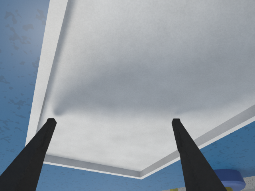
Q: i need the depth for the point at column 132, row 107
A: Somewhere near 5.1 inches.
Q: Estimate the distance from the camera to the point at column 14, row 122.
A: The depth is 5.8 inches.
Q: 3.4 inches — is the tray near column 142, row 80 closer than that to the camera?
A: No
